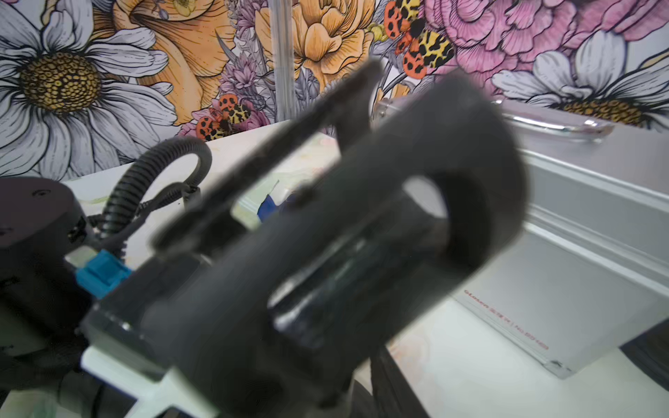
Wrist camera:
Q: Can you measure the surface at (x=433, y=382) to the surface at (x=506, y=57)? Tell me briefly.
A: ~41.7 cm
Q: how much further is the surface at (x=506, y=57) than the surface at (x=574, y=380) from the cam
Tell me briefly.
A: 13.3 cm behind.
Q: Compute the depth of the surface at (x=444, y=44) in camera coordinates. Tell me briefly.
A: Somewhere near 38.7 cm.
